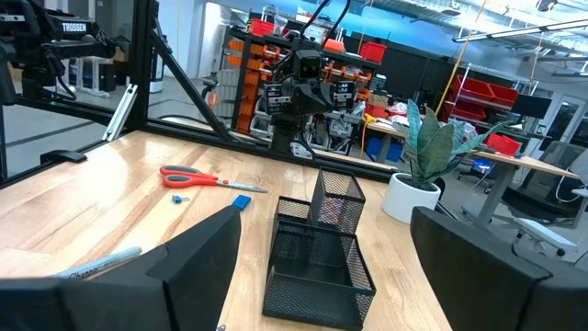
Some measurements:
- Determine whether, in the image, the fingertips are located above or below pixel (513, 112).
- In the image, the fingertips are below pixel (513, 112).
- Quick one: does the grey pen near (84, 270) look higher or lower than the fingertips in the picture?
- The grey pen near (84, 270) is lower in the picture.
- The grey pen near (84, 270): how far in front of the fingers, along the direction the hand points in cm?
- 12.7 centimeters more.
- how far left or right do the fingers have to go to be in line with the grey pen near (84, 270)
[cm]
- It's 20.8 centimeters to the left.
